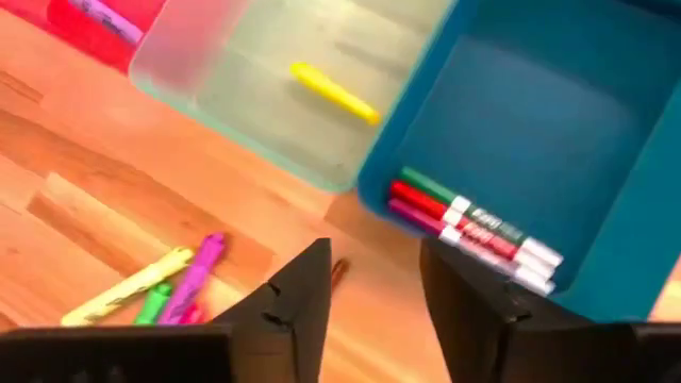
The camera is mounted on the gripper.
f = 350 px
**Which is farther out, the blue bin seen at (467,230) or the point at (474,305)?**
the blue bin seen at (467,230)

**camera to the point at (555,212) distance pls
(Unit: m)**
0.263 metres

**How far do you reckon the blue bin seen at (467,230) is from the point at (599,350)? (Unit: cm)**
22.7 centimetres

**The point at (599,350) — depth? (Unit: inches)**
1.6 inches

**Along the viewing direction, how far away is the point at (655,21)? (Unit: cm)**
26.5 centimetres

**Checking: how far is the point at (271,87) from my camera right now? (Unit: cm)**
30.3 centimetres

